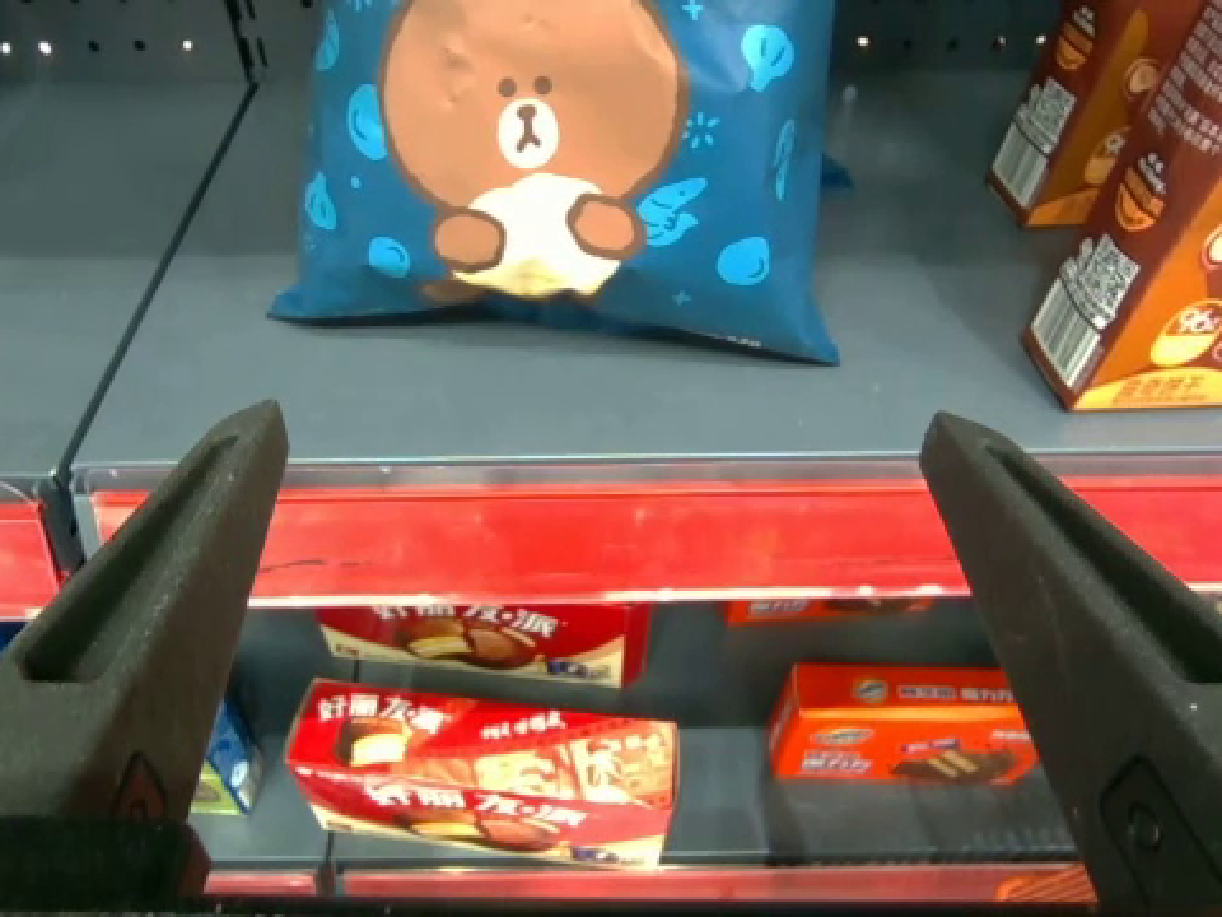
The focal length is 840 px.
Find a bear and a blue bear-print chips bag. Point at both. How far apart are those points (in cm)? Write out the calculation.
Bear: pixel (535, 87), depth ~ 23.7 cm
Blue bear-print chips bag: pixel (563, 156), depth ~ 24.7 cm
Offset across the image ~ 1.8 cm
Depth offset = 24.7 - 23.7 = 1.0 cm
Total distance = sqrt(offset across the image**2 + depth offset**2) = sqrt(1.8**2 + 1.0**2) = 2.1 cm
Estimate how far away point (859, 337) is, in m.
0.31
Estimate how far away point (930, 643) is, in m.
0.66
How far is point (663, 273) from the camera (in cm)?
26.7
